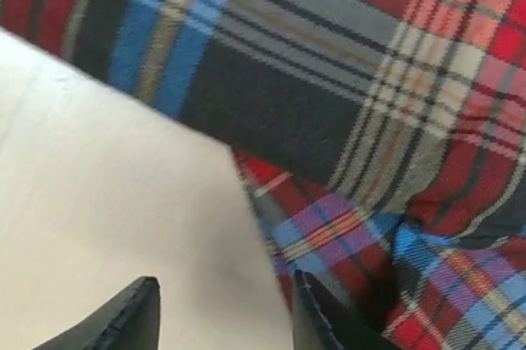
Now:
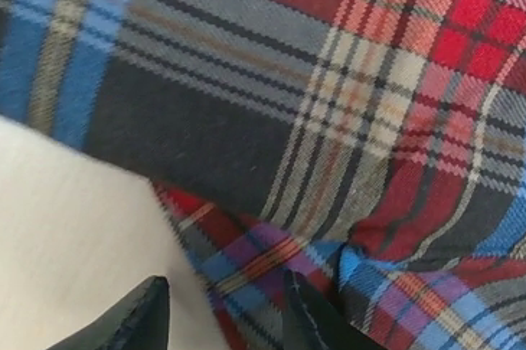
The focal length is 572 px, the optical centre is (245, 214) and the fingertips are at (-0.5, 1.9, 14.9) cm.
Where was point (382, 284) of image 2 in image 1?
[434, 261]
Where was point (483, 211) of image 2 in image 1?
out of view
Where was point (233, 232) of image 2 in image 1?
[302, 202]
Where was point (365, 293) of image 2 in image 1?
[417, 267]
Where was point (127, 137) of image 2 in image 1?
[217, 109]
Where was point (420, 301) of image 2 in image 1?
[468, 280]
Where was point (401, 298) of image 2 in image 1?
[451, 276]
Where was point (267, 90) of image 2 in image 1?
[341, 73]
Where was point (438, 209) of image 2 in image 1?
[490, 188]
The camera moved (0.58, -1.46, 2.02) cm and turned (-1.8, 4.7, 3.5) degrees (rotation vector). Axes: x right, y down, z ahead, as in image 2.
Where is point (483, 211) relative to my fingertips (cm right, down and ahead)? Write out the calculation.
In image 1: out of view, so can't triangulate
Estimated depth ≈ 14.5 cm
Right of the camera = (x - centre x) · depth / focal length = (483 - 245) · 14.5 / 572 = 6.0 cm
Down from the camera = (y - centre y) · depth / focal length = (211 - 214) · 14.5 / 572 = -0.1 cm
Offset = (right, down, depth) - fingertips = (6.0, -0.1, 14.5) - (-0.5, 1.9, 14.9) = (6.5, -2.0, -0.4) cm
Between the fingers? no
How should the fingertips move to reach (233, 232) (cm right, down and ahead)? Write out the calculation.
In image 1: (302, 202)
Lens distortion: small
Without the rotation = (302, 202) rotated by (1.8, -4.7, -3.5) degrees = (254, 182)
Parallax in y = 182 - 232 = -50 px
Pixels from centre = 182 - 214 = -32 px
Depth = (focal length · move down - pixels from centre · move ahead) / parallax = (572 · (-1.46) - (-32) · 2.02) / (-50) = (-835.12 - (-64.64)) / (-50) = -770.48 / (-50) = 15.4 cm
Right of the camera = (x - centre x) · depth / focal length = (233 - 245) · 15.4 / 572 = -0.3 cm
Down from the camera = (y - centre y) · depth / focal length = (232 - 214) · 15.4 / 572 = 0.5 cm
Offset = (right, down, depth) - fingertips = (-0.3, 0.5, 15.4) - (-0.5, 1.9, 14.9) = (0.2, -1.4, 0.5) cm
Between the fingers? maybe
